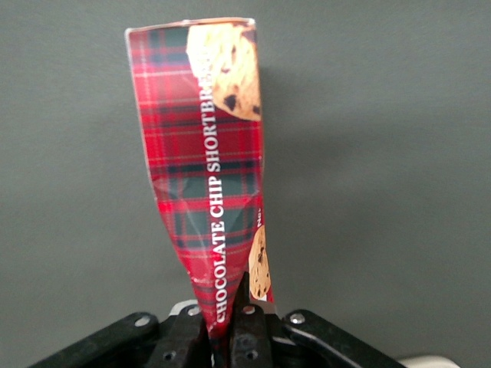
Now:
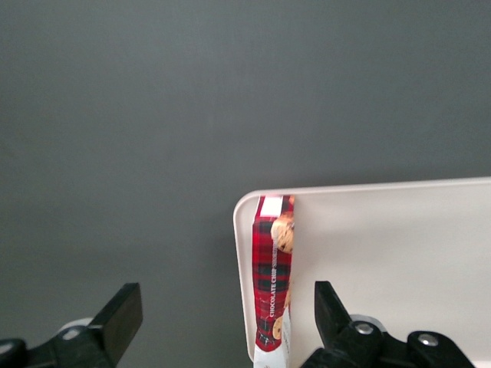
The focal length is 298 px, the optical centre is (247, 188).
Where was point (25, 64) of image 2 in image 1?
out of view
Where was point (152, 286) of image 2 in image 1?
out of view
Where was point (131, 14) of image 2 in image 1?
out of view
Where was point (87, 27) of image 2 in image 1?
out of view
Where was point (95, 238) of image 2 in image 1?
out of view
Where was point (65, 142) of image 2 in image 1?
out of view
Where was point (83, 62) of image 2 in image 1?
out of view
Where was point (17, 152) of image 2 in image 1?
out of view
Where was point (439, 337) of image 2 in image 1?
on the gripper
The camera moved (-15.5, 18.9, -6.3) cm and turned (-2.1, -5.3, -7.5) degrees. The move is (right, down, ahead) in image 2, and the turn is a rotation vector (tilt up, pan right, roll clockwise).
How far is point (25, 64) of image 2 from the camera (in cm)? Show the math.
Match in image 1: out of view, so can't triangulate
Depth ≈ 34.8 cm
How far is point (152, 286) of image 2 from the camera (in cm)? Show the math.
Match in image 1: out of view, so can't triangulate
Depth ≈ 42.1 cm
